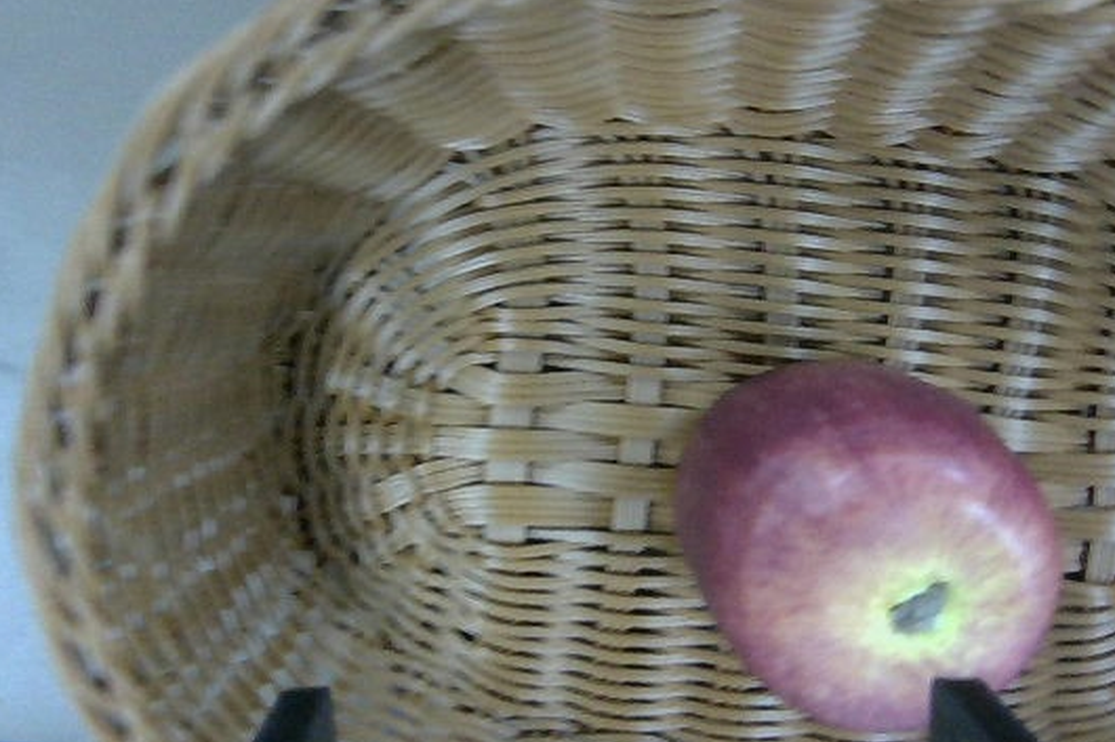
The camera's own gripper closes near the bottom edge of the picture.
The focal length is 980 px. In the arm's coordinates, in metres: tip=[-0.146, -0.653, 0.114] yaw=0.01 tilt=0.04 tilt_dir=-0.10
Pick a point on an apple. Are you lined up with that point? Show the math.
Apple: pixel (869, 541)
Going straight down, the gripper lands at: (589, 547)
Error right in the picture ~ 0.049 m
Error up in the picture ~ 0.020 m
Picture right, in the arm's axes = (cos(yaw), sin(yaw)) = (cos(0.01), sin(0.01)) = (1.000, 0.010)
Picture up, in the arm's axes = (-sin(yaw), cos(yaw)) = (-0.010, 1.000)
Move = error right * picture right + error up * picture up = 0.049 * (1.000, 0.010) + 0.020 * (-0.010, 1.000) = (0.049, 0.020) m
New position = tip + move = (-0.146, -0.653) + (0.049, 0.020) = (-0.097, -0.633) m
Length of the move = sqrt(0.049**2 + 0.020**2) = 0.053 m
Lined up (within 0.02 m)? 0.053 >= 0.02, so no
